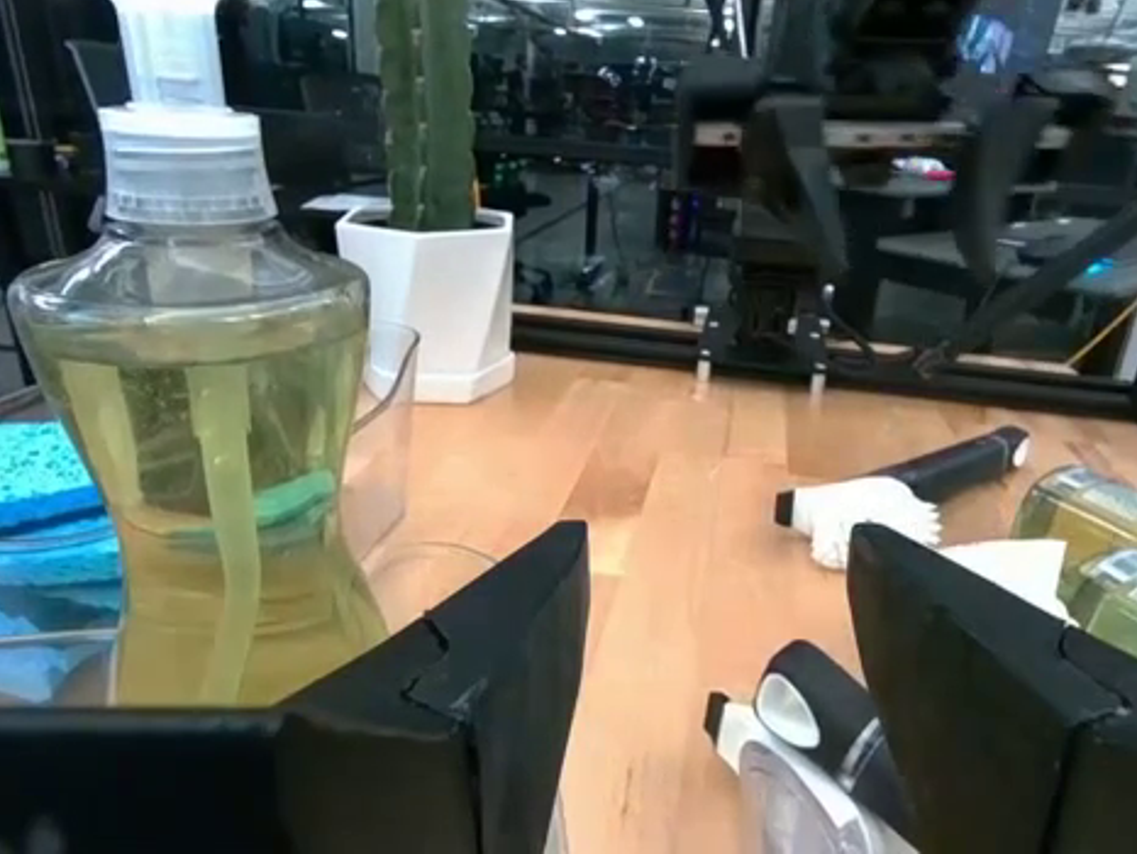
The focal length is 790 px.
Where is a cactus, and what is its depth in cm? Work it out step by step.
Location: (445, 145)
Edges: (385, 105), (470, 100)
Apparent size = √((470 - 385)² + (105 - 100)²) = 85 px
Physical size ≈ 6.1 cm
Depth = focal length · physical size / apparent size = 790 · 6.1 / 85 = 56.7 cm
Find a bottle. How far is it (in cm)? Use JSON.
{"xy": [191, 328], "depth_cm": 14.3}
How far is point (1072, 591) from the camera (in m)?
0.364
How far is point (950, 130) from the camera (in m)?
0.355
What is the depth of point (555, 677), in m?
0.084
